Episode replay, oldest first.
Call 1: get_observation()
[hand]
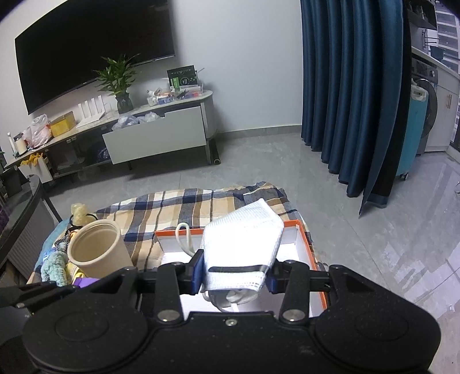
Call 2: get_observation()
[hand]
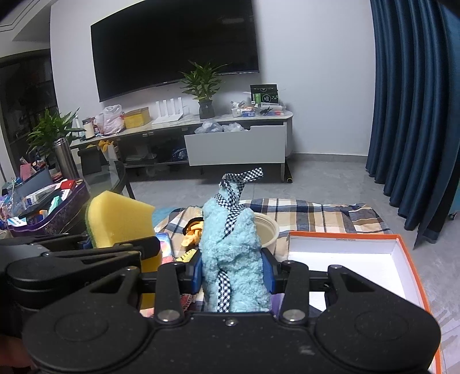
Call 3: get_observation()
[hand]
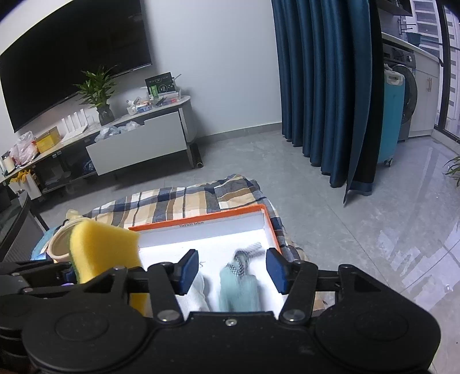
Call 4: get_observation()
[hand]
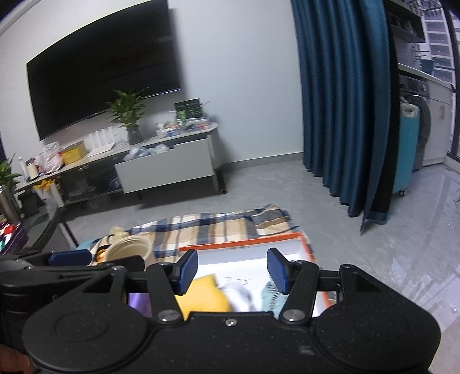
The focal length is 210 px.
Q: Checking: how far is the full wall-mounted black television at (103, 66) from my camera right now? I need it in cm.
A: 113.8 cm
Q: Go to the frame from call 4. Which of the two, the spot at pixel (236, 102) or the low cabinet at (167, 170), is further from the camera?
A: The spot at pixel (236, 102)
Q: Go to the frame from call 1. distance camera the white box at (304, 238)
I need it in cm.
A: 28.1 cm
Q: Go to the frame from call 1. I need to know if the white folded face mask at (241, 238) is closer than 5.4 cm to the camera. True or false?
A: False
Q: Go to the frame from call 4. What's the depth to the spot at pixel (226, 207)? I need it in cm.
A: 132.3 cm
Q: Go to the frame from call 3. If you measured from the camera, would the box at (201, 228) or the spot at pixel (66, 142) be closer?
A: The box at (201, 228)
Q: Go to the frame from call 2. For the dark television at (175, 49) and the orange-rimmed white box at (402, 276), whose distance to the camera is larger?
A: The dark television
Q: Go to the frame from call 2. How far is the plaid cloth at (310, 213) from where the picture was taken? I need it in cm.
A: 48.5 cm
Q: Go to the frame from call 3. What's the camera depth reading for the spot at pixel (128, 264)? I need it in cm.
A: 16.7 cm
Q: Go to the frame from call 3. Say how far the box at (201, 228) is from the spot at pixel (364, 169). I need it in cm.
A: 84.8 cm
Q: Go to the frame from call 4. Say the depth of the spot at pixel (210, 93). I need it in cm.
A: 145.2 cm
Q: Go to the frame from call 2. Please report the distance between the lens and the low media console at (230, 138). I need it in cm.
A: 119.6 cm
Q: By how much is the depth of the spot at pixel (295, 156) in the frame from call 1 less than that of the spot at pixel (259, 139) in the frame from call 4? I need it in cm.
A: 30.2 cm
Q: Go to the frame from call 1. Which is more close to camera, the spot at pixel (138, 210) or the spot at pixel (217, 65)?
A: The spot at pixel (138, 210)
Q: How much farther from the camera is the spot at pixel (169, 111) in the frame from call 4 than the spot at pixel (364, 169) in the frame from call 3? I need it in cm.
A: 62.9 cm
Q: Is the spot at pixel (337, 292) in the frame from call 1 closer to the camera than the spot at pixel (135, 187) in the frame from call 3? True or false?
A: True
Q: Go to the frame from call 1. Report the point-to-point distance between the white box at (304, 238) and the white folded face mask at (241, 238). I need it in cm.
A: 19.5 cm
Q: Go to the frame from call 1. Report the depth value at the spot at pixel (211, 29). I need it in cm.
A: 110.0 cm
